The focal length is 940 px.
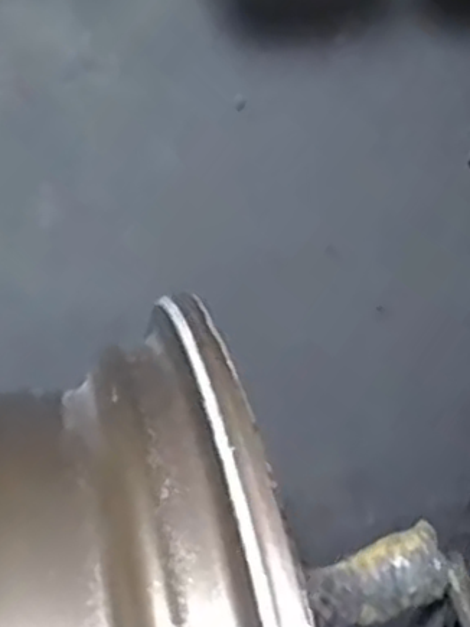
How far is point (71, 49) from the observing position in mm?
548

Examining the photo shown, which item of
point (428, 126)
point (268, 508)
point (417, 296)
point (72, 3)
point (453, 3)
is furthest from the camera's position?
point (417, 296)

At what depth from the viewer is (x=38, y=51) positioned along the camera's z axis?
0.548 meters

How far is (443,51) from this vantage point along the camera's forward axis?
0.603 metres

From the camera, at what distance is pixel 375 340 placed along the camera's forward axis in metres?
0.796

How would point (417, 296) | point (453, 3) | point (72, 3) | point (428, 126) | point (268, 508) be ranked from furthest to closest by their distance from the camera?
1. point (417, 296)
2. point (428, 126)
3. point (453, 3)
4. point (72, 3)
5. point (268, 508)

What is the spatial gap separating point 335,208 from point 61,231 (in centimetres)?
19.9

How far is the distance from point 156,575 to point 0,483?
7.9 centimetres

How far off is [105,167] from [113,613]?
0.406 meters

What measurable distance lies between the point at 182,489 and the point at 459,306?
52.1 centimetres

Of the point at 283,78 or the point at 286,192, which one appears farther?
the point at 286,192

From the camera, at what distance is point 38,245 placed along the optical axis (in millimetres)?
652

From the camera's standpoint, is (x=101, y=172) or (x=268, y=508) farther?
(x=101, y=172)

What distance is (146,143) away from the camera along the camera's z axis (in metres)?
0.618

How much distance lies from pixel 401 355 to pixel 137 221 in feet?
0.895

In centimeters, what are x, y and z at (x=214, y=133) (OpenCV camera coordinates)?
(-1.3, -12.1, 63.1)

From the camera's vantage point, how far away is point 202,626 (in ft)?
0.805

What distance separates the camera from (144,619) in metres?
0.253

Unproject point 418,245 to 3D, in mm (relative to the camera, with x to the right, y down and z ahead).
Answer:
(143, -52, 716)

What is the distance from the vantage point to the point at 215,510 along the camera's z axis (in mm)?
268

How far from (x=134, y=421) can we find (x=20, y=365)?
428 mm

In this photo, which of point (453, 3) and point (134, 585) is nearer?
point (134, 585)

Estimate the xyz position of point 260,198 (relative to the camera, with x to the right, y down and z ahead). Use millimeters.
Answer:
(19, -84, 685)
